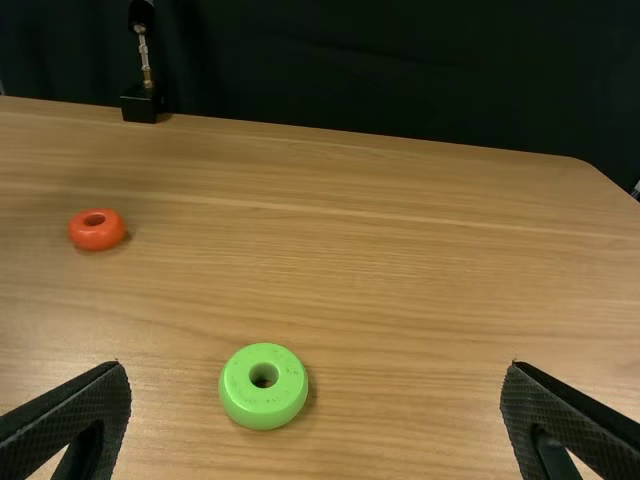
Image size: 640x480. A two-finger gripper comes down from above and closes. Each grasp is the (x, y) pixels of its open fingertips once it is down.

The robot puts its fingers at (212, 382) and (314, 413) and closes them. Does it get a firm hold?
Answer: Yes

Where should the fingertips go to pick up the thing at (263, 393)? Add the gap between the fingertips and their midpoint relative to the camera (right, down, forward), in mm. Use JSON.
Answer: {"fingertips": [[201, 391], [323, 394]], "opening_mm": 74, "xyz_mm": [-31, 93, 237]}

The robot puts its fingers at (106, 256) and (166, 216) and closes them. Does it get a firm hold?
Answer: No

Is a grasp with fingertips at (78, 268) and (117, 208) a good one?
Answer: Yes

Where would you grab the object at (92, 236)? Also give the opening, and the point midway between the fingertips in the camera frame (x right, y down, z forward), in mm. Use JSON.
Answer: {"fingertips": [[57, 244], [138, 227]], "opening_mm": 64, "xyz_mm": [-186, -5, 336]}

